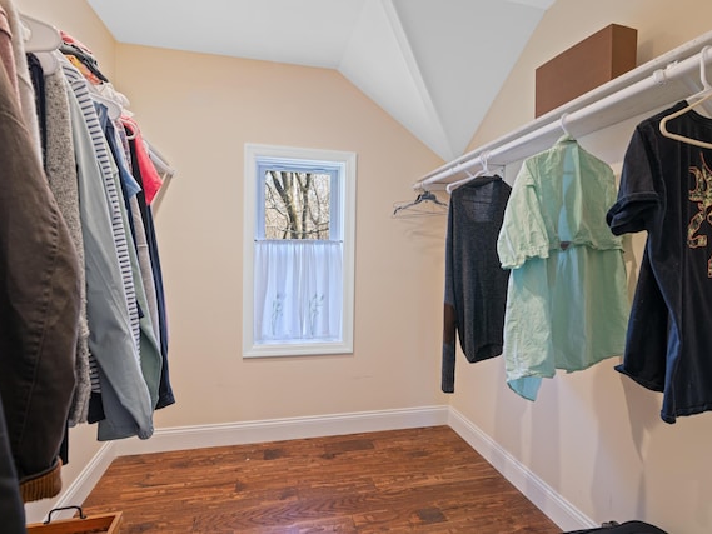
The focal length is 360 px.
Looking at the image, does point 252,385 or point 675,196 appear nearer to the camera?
point 675,196

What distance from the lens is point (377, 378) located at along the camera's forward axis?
2.52 meters

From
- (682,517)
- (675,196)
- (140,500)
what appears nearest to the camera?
(675,196)

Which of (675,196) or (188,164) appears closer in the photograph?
(675,196)

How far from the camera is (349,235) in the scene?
242 cm

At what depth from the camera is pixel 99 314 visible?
0.71 metres

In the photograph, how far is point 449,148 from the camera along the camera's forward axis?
7.90ft

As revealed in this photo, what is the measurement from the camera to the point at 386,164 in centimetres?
247

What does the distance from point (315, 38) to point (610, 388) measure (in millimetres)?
2248

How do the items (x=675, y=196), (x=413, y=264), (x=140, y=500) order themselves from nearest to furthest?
(x=675, y=196), (x=140, y=500), (x=413, y=264)

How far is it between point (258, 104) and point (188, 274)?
3.80ft

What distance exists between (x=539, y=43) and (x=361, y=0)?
0.90 metres

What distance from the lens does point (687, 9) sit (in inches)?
47.4

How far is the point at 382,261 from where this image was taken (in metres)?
2.50

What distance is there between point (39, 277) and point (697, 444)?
1749 mm

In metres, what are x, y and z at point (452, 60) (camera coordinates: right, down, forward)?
(0.50, -1.09, 1.91)

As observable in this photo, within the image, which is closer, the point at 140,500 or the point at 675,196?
the point at 675,196

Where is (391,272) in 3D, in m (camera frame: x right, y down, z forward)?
(0.24, 0.04, 2.52)

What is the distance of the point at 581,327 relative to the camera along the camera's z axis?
1.24m

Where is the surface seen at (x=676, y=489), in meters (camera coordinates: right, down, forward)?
(1.07, 0.75, 1.24)

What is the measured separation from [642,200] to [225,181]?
2037 mm

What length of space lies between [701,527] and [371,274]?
1810 mm

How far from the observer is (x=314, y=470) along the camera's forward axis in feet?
6.59
